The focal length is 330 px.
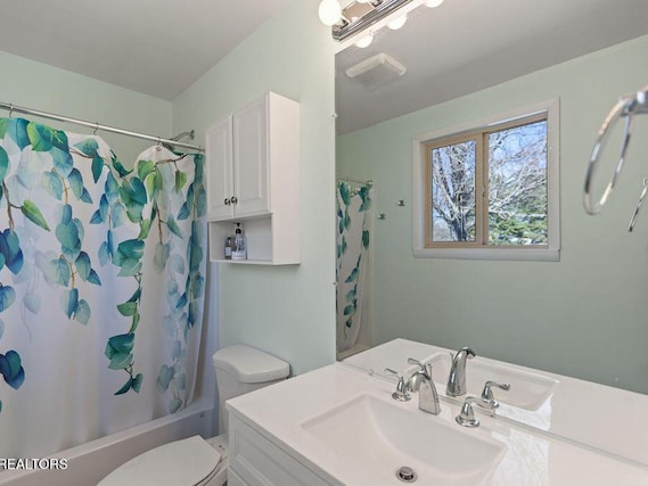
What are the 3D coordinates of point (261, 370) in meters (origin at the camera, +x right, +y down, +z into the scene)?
(-0.27, 0.54, 1.39)

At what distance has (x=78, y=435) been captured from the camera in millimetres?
1539

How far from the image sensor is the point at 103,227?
5.18ft

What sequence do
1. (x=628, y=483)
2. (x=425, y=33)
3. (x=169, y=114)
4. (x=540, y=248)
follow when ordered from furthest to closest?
1. (x=169, y=114)
2. (x=425, y=33)
3. (x=540, y=248)
4. (x=628, y=483)

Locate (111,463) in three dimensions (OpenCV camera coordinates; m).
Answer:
(-1.00, 1.04, 1.55)

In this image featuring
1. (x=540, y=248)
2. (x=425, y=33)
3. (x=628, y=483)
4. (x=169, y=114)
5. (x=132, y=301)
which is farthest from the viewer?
(x=169, y=114)

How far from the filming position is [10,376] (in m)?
1.37

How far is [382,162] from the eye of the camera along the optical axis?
3.79 ft

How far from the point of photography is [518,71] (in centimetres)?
85

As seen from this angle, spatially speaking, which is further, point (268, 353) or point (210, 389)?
point (210, 389)

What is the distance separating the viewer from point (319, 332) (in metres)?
1.34

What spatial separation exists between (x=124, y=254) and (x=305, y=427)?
1.28 meters

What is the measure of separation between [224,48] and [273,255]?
3.99 ft

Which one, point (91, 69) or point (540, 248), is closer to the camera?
point (540, 248)

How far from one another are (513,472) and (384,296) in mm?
595

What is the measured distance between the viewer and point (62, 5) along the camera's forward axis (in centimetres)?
144

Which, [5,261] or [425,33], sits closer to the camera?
[425,33]

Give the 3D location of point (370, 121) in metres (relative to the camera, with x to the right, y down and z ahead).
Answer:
(0.17, -0.44, 1.19)

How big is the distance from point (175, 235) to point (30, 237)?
597 millimetres

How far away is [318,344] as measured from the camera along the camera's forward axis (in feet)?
4.39

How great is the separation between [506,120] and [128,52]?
1.95m

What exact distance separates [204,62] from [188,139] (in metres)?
0.52

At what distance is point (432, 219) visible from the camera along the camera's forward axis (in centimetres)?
101
